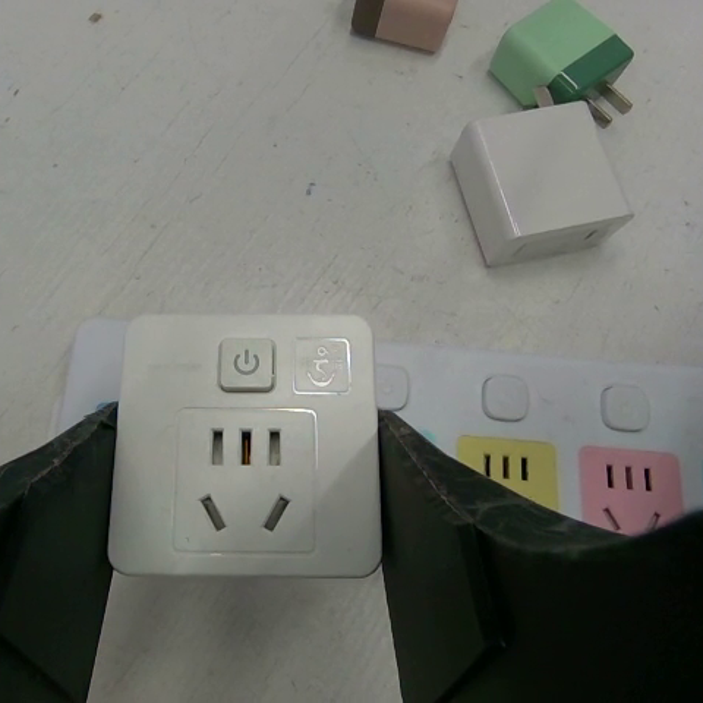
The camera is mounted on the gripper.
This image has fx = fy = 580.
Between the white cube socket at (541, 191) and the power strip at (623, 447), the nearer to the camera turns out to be the power strip.
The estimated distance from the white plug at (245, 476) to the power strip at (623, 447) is 15 centimetres.
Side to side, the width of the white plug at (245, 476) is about 6 centimetres.
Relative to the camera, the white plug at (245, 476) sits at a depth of 13 centimetres.
